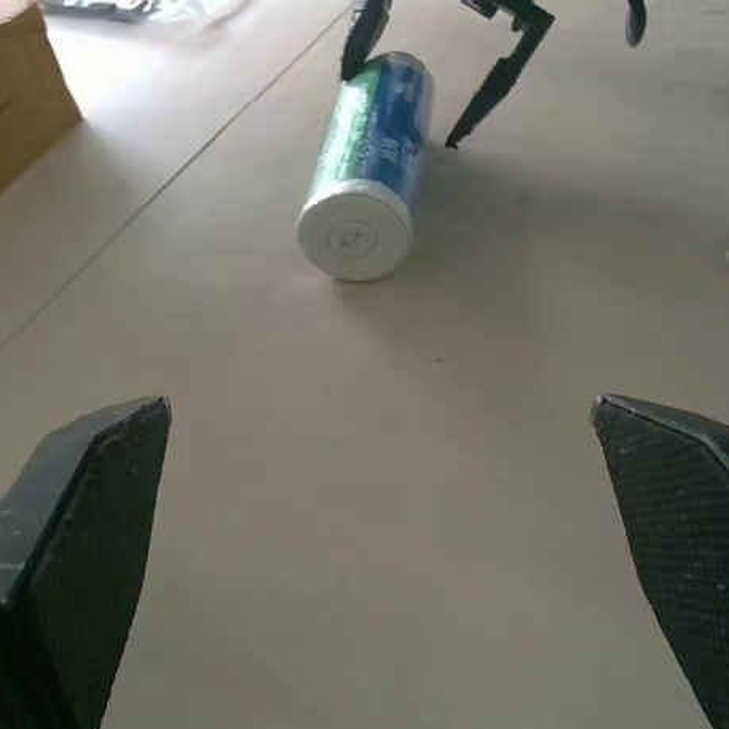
The cylinder is roughly five centimetres across.
The cylinder has a depth from the camera of twenty-nine centimetres.
